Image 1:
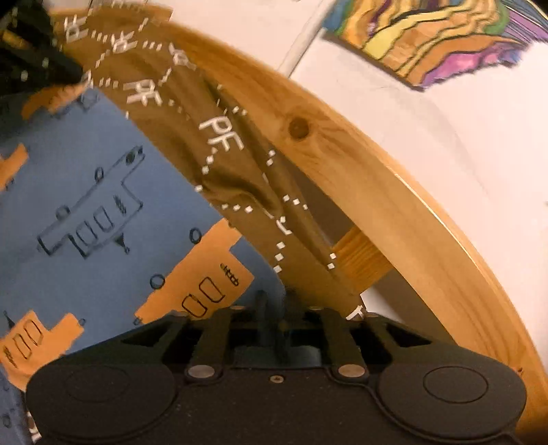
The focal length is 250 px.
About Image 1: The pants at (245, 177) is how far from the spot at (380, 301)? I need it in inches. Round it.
6 inches

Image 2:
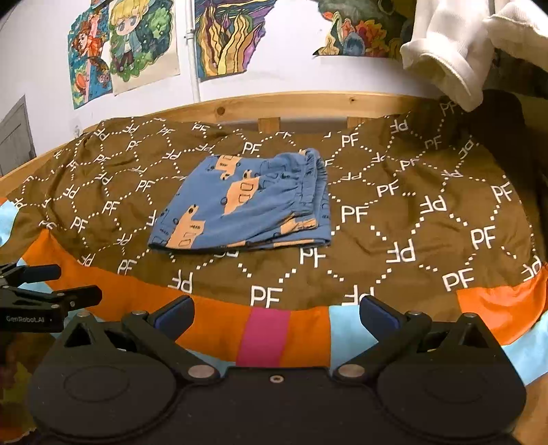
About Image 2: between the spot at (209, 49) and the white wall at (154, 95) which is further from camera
The white wall at (154, 95)

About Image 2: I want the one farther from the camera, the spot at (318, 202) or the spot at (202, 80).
The spot at (202, 80)

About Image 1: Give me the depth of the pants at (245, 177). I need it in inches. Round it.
8 inches

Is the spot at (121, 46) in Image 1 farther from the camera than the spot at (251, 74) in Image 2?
No

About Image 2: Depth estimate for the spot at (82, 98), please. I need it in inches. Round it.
24 inches

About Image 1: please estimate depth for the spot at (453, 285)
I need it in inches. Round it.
6 inches

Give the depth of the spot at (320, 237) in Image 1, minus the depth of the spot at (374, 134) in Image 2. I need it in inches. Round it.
-8 inches

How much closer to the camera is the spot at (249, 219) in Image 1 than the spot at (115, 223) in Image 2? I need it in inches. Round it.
8 inches

